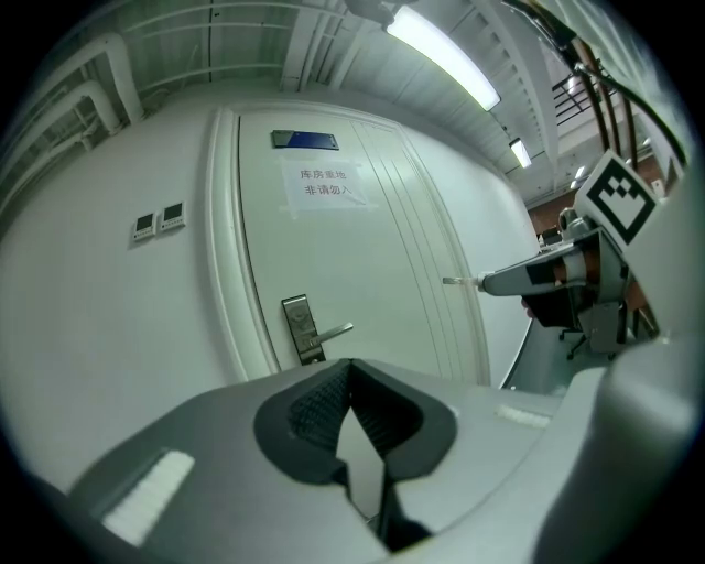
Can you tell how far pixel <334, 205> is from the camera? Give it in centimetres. 55.0 centimeters
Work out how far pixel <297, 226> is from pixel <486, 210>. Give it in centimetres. 149.1 centimeters
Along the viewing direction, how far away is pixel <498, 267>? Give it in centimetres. 97.8 centimeters
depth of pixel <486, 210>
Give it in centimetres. 110.8 centimeters
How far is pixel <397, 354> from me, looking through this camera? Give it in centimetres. 54.2 centimeters
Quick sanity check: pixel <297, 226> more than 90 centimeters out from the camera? nope
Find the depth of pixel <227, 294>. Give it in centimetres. 36.5 centimeters
